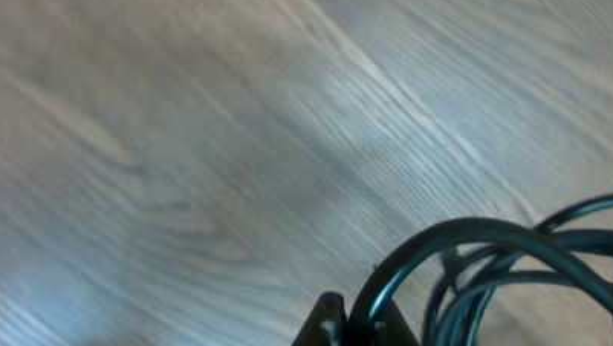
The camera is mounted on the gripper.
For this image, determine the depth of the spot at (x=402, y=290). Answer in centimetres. approximately 36.3 centimetres
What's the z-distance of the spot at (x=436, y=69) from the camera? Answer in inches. approximately 14.0 inches
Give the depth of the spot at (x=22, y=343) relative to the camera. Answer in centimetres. approximately 35.8 centimetres
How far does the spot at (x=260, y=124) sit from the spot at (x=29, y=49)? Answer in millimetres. approximately 158 millimetres
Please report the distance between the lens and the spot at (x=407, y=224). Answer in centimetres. approximately 36.3 centimetres
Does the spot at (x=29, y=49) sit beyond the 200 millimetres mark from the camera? yes
